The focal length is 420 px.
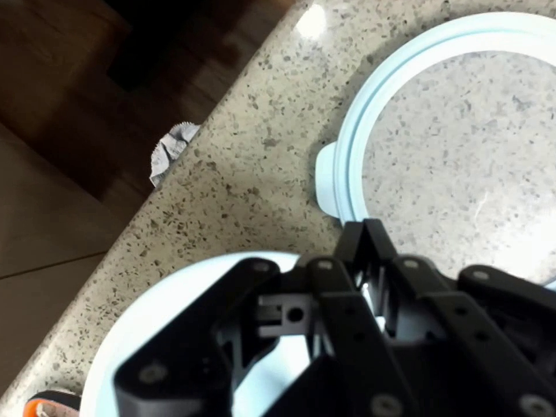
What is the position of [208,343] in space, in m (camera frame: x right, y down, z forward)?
(-0.015, 0.030, 0.095)

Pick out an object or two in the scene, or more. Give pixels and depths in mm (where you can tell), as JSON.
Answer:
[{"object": "bowl", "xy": [139, 333]}, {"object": "lid", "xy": [490, 150], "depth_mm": 263}]

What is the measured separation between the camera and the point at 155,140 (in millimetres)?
1178

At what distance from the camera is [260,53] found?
28.1cm

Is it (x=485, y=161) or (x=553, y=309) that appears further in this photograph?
(x=485, y=161)

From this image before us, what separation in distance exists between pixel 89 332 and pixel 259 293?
0.751 feet

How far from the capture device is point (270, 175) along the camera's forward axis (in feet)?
0.916

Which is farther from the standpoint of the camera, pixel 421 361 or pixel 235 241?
pixel 235 241

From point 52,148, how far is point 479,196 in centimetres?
122.7

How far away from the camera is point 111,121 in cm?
119.2

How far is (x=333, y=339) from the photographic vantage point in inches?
3.55

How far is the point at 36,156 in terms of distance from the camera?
42.49 inches

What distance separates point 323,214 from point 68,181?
0.966m

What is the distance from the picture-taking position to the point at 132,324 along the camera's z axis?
21.2 cm

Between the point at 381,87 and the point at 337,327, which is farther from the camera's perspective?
the point at 381,87

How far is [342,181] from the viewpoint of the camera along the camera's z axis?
26.6 cm

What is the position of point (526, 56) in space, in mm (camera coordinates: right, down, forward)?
(152, -93, 259)

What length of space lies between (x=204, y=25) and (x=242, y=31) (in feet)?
0.354
